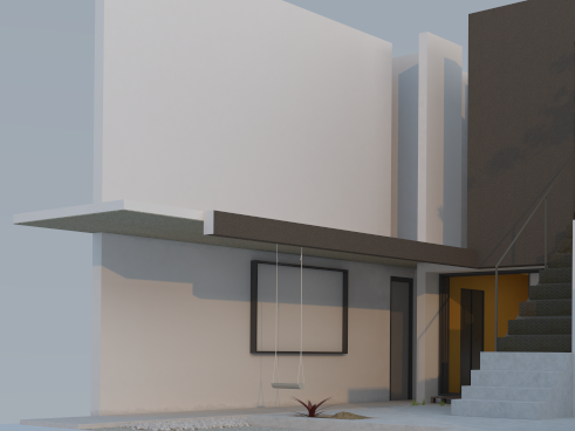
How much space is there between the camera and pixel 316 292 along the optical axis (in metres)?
15.3

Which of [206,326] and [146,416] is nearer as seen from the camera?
[146,416]

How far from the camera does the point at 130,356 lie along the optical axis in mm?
12828

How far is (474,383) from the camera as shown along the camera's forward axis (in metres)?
11.9

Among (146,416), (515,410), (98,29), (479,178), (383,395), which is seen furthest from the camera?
(383,395)

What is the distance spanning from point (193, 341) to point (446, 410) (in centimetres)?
342

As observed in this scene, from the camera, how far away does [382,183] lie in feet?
54.8

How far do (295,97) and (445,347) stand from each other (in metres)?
4.51

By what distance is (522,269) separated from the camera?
15.2m

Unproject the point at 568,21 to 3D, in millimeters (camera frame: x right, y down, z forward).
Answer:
(3883, -2677, 14379)

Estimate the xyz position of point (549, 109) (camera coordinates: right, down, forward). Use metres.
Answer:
(3.66, -1.49, 14.42)

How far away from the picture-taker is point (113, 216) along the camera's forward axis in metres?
11.2

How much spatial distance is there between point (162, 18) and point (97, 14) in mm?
897

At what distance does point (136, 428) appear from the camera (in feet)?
36.0

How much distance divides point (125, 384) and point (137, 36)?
4290 millimetres

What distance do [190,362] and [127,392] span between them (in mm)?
1066

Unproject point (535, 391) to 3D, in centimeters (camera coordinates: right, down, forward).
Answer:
(272, 192, 1106)

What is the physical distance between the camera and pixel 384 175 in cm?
1676

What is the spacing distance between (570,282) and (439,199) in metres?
3.93

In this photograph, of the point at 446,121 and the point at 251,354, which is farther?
the point at 446,121

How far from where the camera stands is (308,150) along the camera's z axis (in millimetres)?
15484

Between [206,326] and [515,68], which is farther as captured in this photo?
[515,68]

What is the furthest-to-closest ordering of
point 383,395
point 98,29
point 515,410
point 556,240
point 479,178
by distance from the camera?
point 383,395, point 479,178, point 556,240, point 98,29, point 515,410
